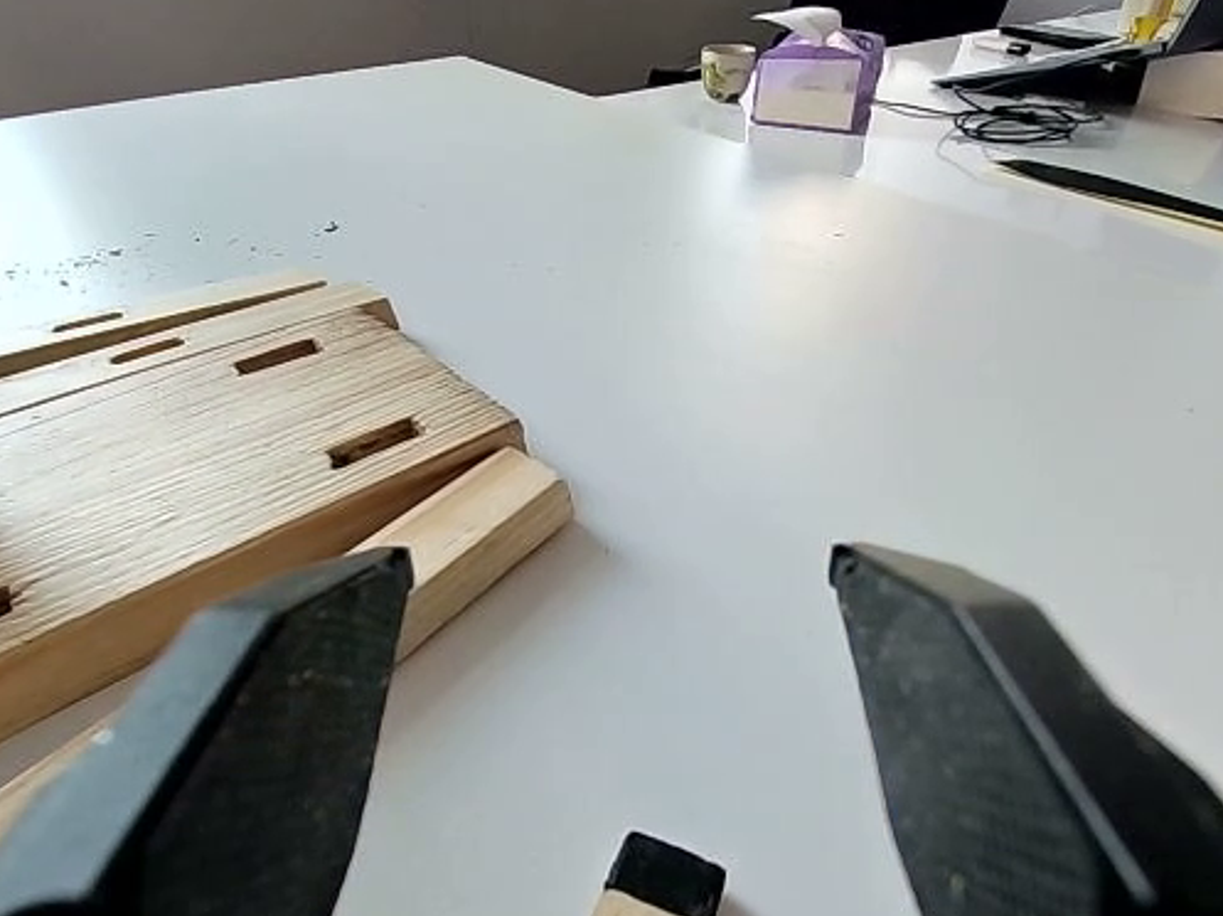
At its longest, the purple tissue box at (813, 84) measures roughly 10.9cm.
